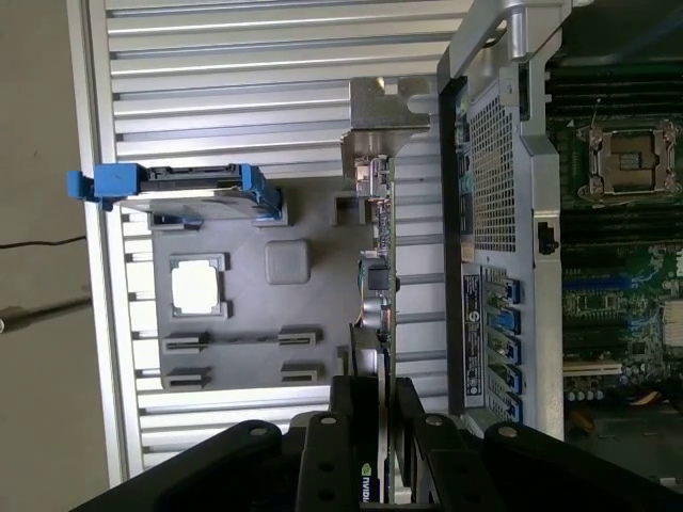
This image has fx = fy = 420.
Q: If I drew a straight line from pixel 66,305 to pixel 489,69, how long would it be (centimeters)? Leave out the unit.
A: 64.9
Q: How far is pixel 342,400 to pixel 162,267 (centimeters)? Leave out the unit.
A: 32.6
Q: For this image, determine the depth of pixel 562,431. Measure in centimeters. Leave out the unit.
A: 25.9
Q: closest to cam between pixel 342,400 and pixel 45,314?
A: pixel 342,400
